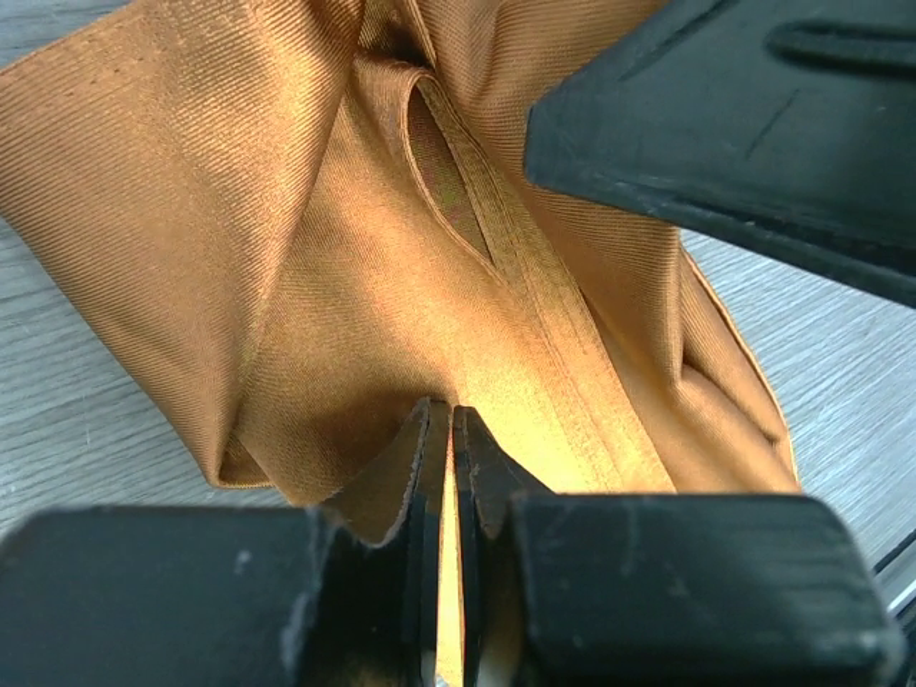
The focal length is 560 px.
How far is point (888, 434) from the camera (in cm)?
29.2
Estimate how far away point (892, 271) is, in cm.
6.4
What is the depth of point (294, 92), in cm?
10.9
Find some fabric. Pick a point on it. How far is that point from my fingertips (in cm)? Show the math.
Where the fingertips would meet: at (446, 415), depth ≈ 14.9 cm
Fabric: at (275, 196), depth ≈ 11.4 cm
Forward = object depth - fingertip depth = 11.4 - 14.9 = -3.5 cm
Right of the fingertips ≈ -3.4 cm
Down from the fingertips ≈ -4.9 cm
Total distance = √(forward² + right² + down²) = √((-3.5)² + (-3.4)² + (-4.9)²) = 6.9 cm
